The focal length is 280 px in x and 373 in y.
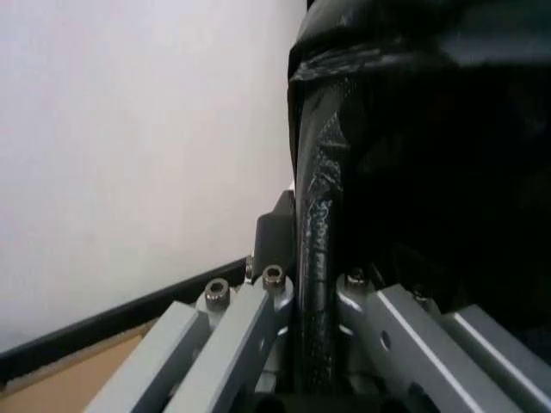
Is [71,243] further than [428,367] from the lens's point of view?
Yes

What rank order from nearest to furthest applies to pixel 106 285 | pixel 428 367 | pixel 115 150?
pixel 428 367, pixel 115 150, pixel 106 285

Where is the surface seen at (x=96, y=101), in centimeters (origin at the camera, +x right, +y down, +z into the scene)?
(-21.8, -10.0, 34.2)

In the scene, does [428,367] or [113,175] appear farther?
[113,175]

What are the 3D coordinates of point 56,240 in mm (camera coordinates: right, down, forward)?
(-323, 34, 413)

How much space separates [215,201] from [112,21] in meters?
0.235

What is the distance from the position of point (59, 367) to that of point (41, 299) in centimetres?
8.9

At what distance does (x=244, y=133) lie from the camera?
424mm

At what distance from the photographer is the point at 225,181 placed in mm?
455

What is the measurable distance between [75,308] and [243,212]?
32.0 cm

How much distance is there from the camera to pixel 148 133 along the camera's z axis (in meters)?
0.380

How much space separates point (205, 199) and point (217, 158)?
0.198ft

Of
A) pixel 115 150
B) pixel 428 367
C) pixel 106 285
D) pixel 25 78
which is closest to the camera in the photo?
pixel 428 367

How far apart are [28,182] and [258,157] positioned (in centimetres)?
31.4

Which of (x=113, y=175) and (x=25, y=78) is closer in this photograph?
(x=25, y=78)

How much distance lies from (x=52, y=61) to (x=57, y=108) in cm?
4.3

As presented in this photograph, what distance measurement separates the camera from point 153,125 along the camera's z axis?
1.235 ft

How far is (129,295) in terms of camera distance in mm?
509

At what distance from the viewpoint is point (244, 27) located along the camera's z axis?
1.159 ft

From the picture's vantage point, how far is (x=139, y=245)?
463mm

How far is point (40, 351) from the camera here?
48.9 cm

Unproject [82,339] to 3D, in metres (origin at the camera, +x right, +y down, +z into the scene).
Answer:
(-0.346, 0.177, 0.501)

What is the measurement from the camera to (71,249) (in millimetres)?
427
